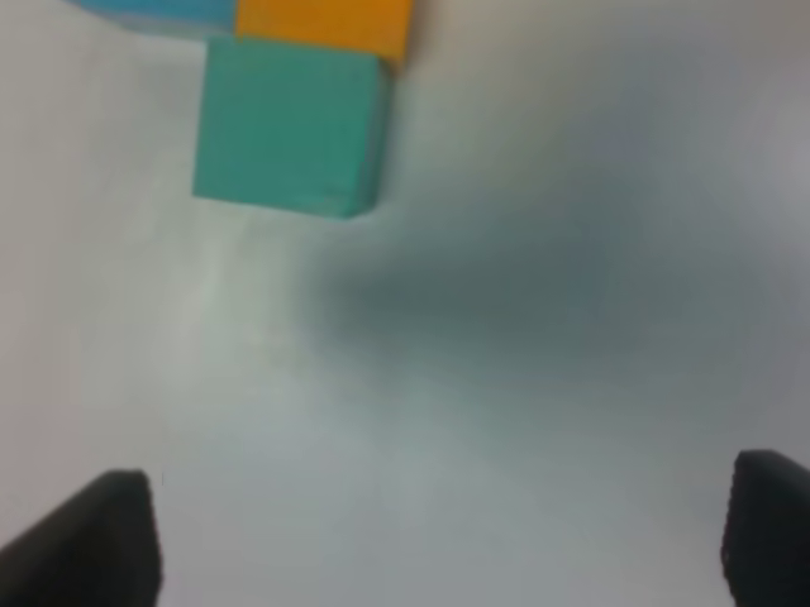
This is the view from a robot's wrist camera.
Where is the orange cube at 322,27 left-right relative to the gripper fingers, and how far?
Left: 19 mm.
How far must the arm move sideways so the gripper is aligned with the teal-green cube at 289,124?
A: right: 27 mm B: left: 27 mm
B: left: 27 mm
What's the forward offset of the teal-green cube at 289,124 from the fingertips along the tool axis?
A: 174 mm B: 39 mm C: 82 mm
C: 82 mm
The teal-green cube at 289,124 relative to the end effector axis, up/down, as seen from the wrist camera?
A: up: 43 mm B: down: 43 mm
A: up: 43 mm
How far away along the pointing direction is the orange cube at 322,27 from the gripper fingertips?
A: 87 mm B: 40 mm
A: 87 mm
